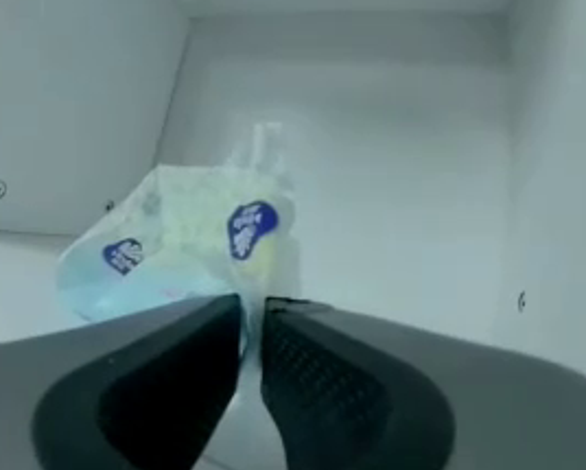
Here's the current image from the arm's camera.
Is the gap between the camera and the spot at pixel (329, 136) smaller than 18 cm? no
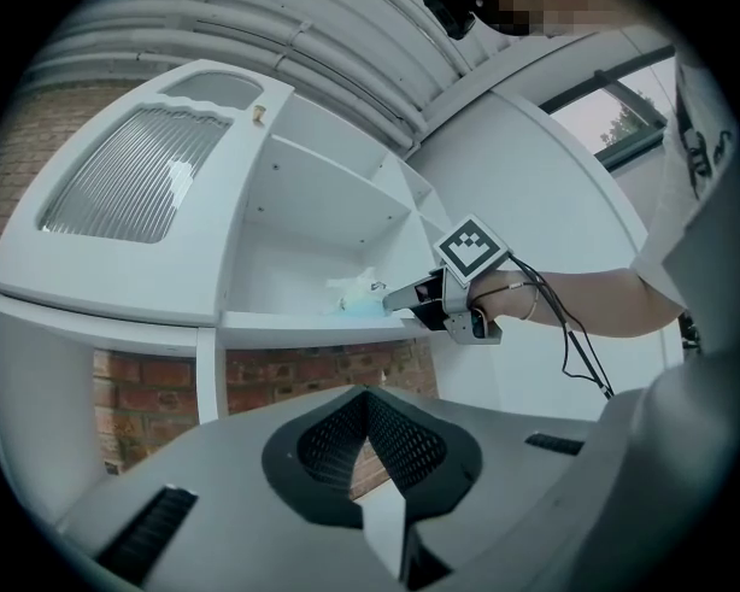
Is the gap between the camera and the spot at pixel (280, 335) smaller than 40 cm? yes
